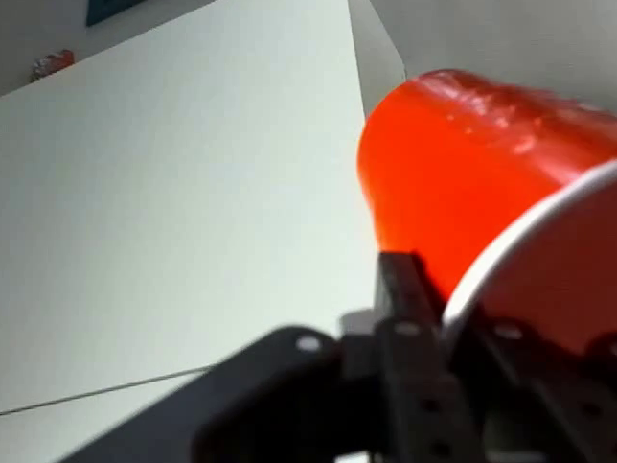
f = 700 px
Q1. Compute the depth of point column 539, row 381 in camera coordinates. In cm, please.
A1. 10.8 cm.

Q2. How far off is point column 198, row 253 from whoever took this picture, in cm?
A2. 87.7 cm or so.

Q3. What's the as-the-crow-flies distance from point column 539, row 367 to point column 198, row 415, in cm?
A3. My estimate is 5.6 cm.

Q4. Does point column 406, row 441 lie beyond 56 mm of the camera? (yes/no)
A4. Yes

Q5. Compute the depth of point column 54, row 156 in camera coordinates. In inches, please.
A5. 41.4 in.

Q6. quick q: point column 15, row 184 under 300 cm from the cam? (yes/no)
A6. Yes

